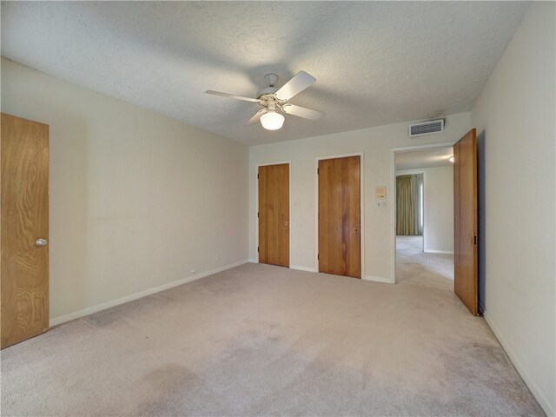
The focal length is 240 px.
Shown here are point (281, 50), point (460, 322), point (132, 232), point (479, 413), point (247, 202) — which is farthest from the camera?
point (247, 202)

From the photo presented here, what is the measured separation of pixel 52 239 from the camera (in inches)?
94.0

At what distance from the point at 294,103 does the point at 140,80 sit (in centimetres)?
170

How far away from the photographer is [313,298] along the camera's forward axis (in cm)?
314

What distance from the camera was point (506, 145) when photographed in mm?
2018

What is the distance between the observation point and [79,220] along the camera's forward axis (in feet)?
8.52

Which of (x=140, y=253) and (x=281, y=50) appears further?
(x=140, y=253)

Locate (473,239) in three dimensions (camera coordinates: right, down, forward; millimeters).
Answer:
(2121, 335, 2604)

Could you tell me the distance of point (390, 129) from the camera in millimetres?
3805

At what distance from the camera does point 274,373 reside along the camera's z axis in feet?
5.65

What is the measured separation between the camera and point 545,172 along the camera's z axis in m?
1.44

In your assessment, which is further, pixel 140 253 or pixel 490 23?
pixel 140 253

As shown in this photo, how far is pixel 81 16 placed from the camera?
5.35 feet

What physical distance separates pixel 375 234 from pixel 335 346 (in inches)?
90.2

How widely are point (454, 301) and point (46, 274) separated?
4.51 m

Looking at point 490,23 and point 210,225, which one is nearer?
point 490,23

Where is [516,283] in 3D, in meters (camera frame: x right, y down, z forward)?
(1.83, 0.58, 1.83)

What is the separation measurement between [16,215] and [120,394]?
1788mm

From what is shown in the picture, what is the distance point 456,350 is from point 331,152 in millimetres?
3215

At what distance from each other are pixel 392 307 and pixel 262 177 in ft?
10.9

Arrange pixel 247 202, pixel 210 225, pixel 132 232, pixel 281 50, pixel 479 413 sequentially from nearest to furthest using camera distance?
pixel 479 413 → pixel 281 50 → pixel 132 232 → pixel 210 225 → pixel 247 202

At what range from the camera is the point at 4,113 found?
208 centimetres

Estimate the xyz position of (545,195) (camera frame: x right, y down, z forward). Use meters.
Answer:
(1.60, -0.08, 1.44)
